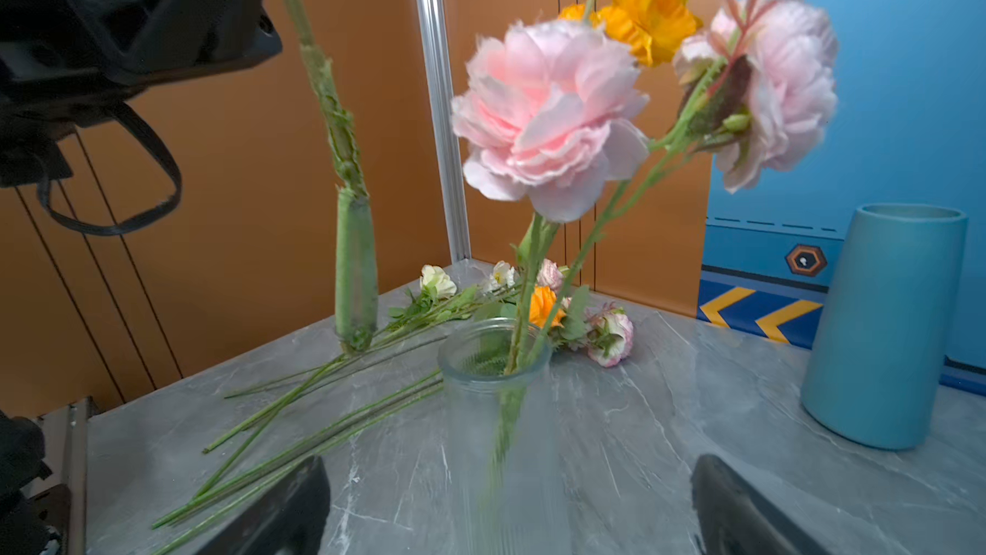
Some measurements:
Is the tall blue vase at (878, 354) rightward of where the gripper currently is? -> Yep.
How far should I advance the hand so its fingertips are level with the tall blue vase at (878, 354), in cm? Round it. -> 20 cm.
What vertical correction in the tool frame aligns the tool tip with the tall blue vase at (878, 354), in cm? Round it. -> 14 cm down.
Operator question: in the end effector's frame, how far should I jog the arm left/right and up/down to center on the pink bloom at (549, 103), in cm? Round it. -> 1 cm right, 8 cm up.
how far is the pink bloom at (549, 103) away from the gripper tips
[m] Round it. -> 0.10 m.
